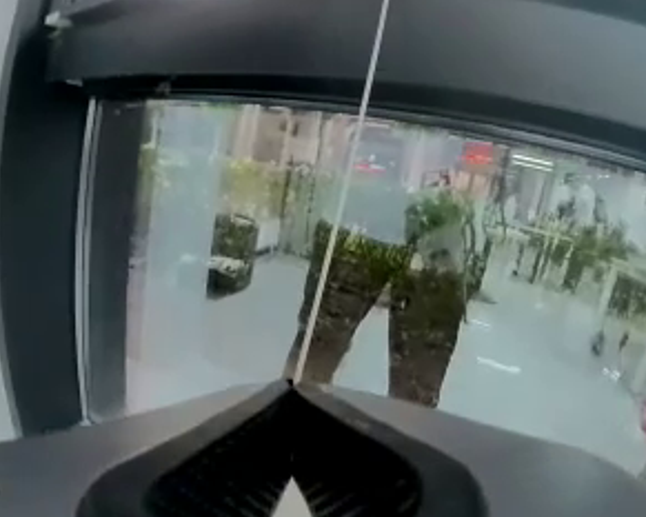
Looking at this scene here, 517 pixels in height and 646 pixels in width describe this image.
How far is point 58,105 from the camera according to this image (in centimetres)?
33.5

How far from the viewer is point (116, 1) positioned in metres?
0.227

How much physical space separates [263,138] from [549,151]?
27.1 centimetres

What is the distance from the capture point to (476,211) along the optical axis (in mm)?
284

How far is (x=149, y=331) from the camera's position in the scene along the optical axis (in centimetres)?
46.7

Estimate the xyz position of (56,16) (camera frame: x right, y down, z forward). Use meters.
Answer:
(-0.309, -0.275, 0.259)

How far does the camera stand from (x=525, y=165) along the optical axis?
0.825 feet

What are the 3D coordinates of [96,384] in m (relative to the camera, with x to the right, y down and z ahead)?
(-0.383, 0.229, 0.496)

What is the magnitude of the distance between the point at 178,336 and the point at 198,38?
1.248 ft

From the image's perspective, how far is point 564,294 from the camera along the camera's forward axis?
0.268 m

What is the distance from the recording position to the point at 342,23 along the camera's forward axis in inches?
7.18

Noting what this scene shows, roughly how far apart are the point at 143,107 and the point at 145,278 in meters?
0.245

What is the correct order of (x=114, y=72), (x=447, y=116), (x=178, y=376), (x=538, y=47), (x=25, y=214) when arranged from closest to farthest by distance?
(x=538, y=47) < (x=447, y=116) < (x=114, y=72) < (x=25, y=214) < (x=178, y=376)

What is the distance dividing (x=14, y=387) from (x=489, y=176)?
668mm

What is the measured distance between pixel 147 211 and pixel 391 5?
15.97 inches

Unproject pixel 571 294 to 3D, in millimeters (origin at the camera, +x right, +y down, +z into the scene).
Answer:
(221, 36, 266)

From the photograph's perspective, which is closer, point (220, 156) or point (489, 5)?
point (489, 5)

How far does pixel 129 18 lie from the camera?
23.9 centimetres

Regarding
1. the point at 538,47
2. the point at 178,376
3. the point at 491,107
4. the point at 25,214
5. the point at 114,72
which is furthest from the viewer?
the point at 178,376

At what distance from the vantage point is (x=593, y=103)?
146 mm

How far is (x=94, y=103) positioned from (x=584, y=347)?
638 mm

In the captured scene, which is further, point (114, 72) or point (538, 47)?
point (114, 72)

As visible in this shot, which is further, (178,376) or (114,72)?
(178,376)
